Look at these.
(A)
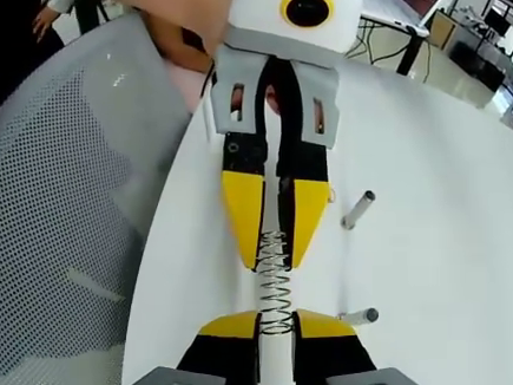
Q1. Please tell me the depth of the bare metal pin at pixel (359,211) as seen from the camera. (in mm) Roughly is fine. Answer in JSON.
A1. {"result_mm": 222}

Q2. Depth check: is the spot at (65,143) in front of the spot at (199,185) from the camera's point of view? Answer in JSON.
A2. {"result": true}

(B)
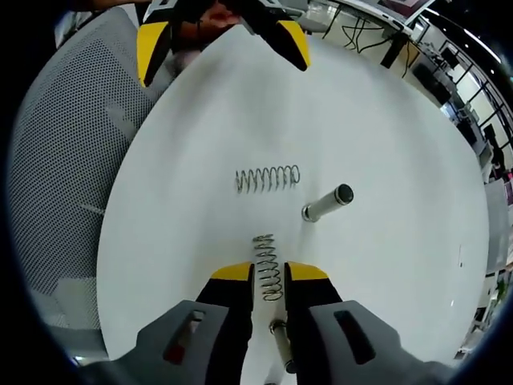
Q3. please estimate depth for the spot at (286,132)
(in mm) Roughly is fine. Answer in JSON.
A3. {"result_mm": 162}

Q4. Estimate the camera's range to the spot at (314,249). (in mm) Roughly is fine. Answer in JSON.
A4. {"result_mm": 129}

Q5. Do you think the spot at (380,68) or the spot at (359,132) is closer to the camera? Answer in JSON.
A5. {"result": "spot at (359,132)"}

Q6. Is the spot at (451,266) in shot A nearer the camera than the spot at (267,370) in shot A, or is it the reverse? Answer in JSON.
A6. {"result": "spot at (267,370) in shot A"}

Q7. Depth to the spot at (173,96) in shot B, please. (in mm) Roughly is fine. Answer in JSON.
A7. {"result_mm": 170}

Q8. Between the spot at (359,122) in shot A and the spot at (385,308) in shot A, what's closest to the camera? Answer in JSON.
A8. {"result": "spot at (385,308) in shot A"}

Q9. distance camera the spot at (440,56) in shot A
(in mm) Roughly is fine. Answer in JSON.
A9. {"result_mm": 2971}

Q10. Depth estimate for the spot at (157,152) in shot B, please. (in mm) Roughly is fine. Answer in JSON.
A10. {"result_mm": 143}

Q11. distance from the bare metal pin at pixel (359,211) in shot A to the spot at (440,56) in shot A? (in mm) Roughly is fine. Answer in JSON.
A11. {"result_mm": 4773}

